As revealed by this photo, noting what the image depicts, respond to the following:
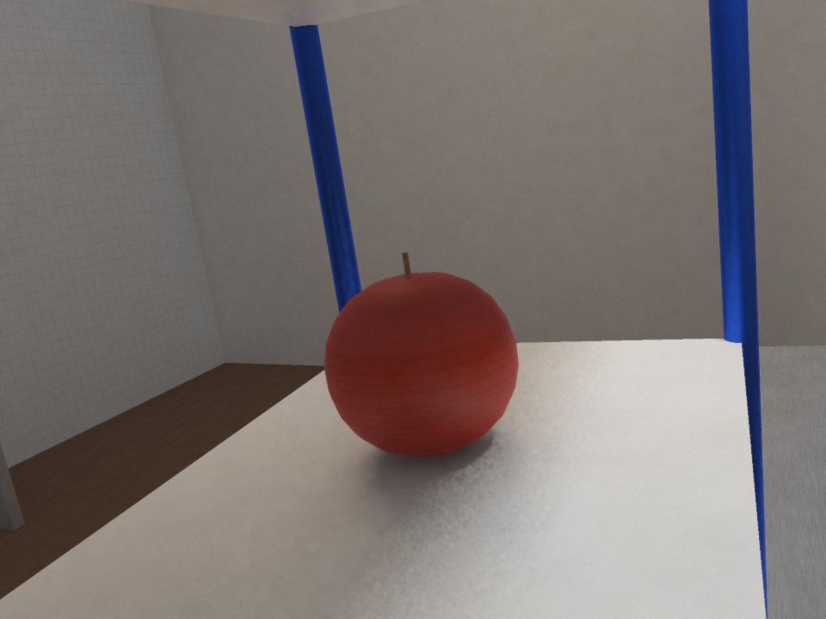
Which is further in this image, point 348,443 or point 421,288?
point 348,443

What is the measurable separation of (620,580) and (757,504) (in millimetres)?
247

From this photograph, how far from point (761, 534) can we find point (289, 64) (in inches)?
143.81

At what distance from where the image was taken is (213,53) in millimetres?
3896

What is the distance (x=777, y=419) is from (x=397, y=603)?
2.336 feet

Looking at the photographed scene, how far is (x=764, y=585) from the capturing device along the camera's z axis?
427 mm

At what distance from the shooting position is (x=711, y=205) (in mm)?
2932

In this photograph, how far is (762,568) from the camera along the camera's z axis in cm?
42.4

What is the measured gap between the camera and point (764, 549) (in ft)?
1.387

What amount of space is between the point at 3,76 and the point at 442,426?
3.733 meters

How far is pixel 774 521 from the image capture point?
61.2cm

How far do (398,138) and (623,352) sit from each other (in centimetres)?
323.1

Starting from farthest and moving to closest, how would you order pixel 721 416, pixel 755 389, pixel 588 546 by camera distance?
pixel 755 389
pixel 721 416
pixel 588 546

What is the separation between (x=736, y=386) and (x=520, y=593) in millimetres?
179

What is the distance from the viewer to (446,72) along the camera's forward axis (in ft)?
10.842

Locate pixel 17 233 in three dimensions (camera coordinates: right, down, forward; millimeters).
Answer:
(-1845, -355, 3345)

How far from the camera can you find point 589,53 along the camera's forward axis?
2.990 meters

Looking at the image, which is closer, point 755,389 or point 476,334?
point 476,334

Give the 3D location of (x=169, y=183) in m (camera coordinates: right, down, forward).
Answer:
(-1.404, -0.728, 4.141)

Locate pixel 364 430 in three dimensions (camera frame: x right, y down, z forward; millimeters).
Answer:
(-20, 49, 290)

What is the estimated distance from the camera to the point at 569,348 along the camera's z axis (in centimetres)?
42.5

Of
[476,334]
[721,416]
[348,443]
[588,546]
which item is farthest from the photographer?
[348,443]
